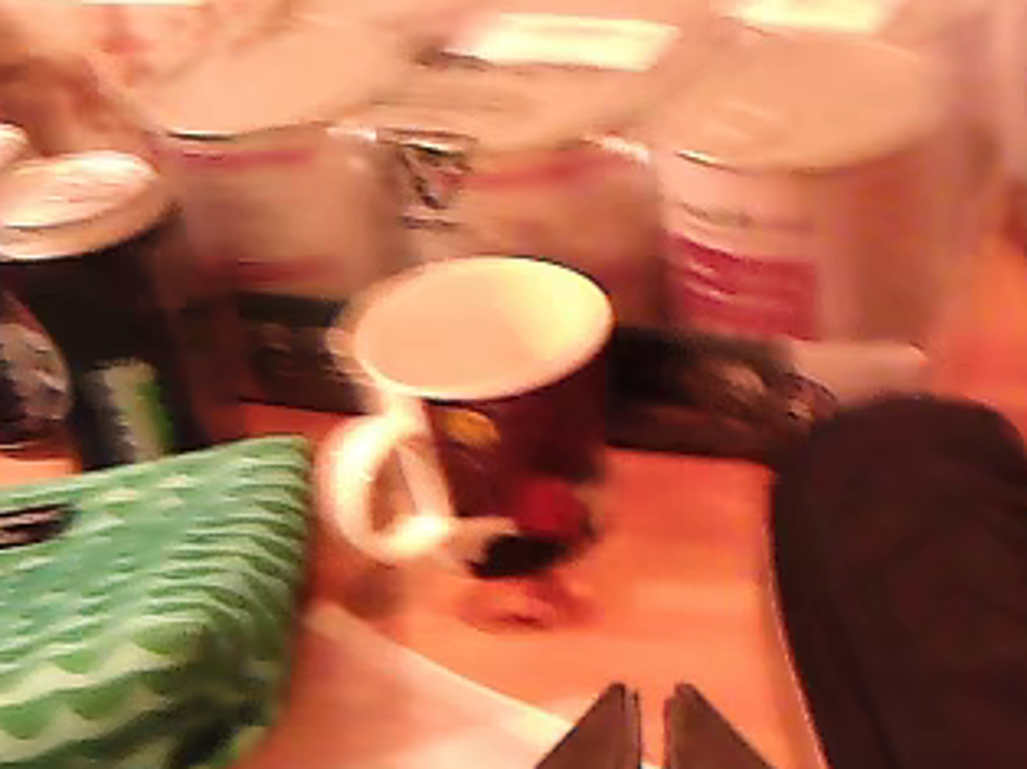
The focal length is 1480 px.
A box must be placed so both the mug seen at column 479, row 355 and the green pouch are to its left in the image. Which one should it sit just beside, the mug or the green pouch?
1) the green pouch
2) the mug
2)
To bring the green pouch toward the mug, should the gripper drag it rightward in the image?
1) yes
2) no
1)
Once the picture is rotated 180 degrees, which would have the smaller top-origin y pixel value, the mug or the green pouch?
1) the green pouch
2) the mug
1)
